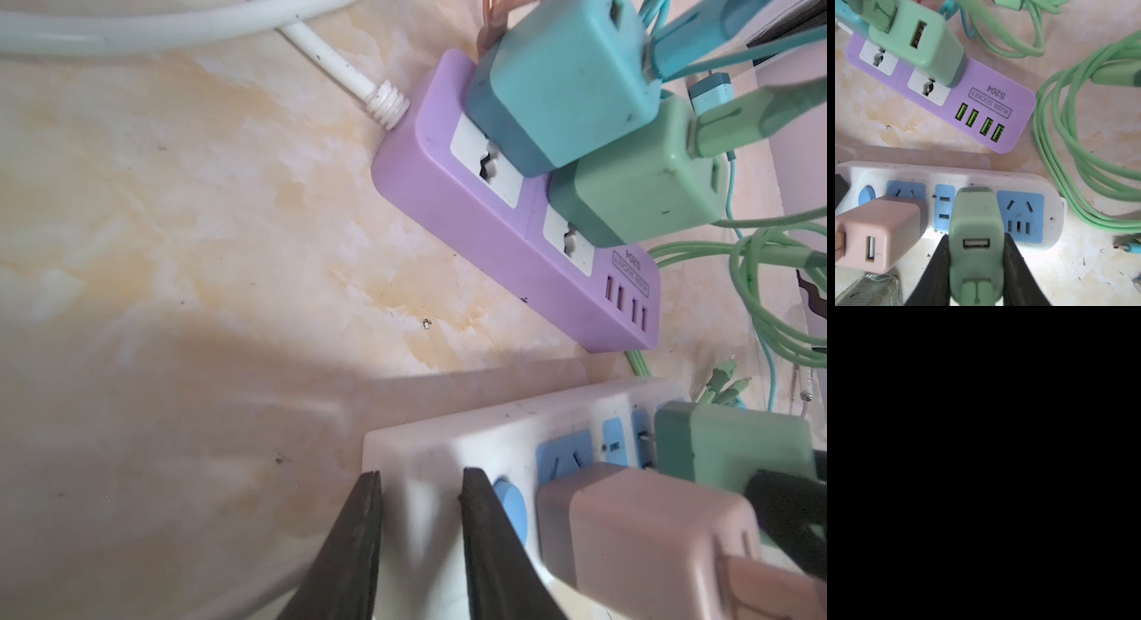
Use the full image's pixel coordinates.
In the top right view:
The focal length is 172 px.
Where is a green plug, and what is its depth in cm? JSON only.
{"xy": [977, 212], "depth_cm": 8.4}
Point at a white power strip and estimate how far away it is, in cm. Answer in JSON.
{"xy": [1053, 209], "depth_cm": 12.4}
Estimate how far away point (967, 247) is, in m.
0.079
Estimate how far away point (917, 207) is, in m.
0.122
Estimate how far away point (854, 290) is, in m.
0.153
